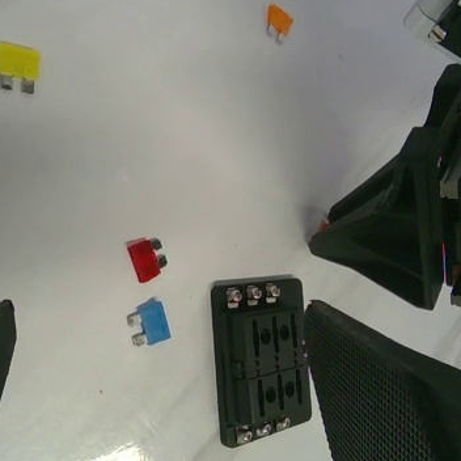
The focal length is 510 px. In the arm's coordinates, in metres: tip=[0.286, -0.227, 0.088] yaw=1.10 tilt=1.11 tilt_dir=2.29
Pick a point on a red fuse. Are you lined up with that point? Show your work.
Red fuse: pixel (148, 263)
Going straight down, the gripper lands at: (26, 304)
Offset right in the picture ≈ 0.060 m
Offset up in the picture ≈ 0.019 m
Picture right, in the arm's axes = (cos(yaw), sin(yaw)) = (cos(1.10), sin(1.10)) = (0.454, 0.891)
Picture up, in the arm's axes = (-sin(yaw), cos(yaw)) = (-0.891, 0.454)
Move = offset right × picture right + offset up × picture up = 0.060 × (0.454, 0.891) + 0.019 × (-0.891, 0.454) = (0.010, 0.062) m
Goal = tip + move = (0.286, -0.227) + (0.010, 0.062) = (0.296, -0.165) m
Distance to move = √(0.010² + 0.062²) = 0.063 m
Lined up (within 0.02 m)? 0.063 ≥ 0.02, so no
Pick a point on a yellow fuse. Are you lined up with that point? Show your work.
Yellow fuse: pixel (15, 60)
Going straight down, the gripper lands at: (26, 304)
Offset right in the picture ≈ -0.009 m
Offset up in the picture ≈ 0.103 m
Picture right, in the arm's axes = (cos(yaw), sin(yaw)) = (cos(1.10), sin(1.10)) = (0.454, 0.891)
Picture up, in the arm's axes = (-sin(yaw), cos(yaw)) = (-0.891, 0.454)
Move = offset right × picture right + offset up × picture up = -0.009 × (0.454, 0.891) + 0.103 × (-0.891, 0.454) = (-0.096, 0.039) m
Goal = tip + move = (0.286, -0.227) + (-0.096, 0.039) = (0.190, -0.188) m
Distance to move = √((-0.096)² + 0.039²) = 0.104 m
Lined up (within 0.02 m)? 0.104 ≥ 0.02, so no
